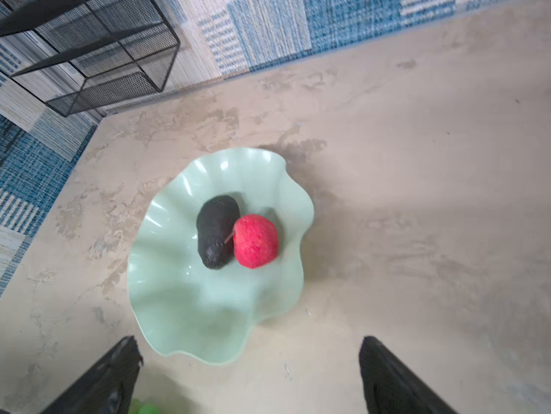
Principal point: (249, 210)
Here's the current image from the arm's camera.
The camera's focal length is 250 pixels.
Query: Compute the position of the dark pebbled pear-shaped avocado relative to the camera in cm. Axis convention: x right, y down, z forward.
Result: (-3.5, 0.2, 30.0)
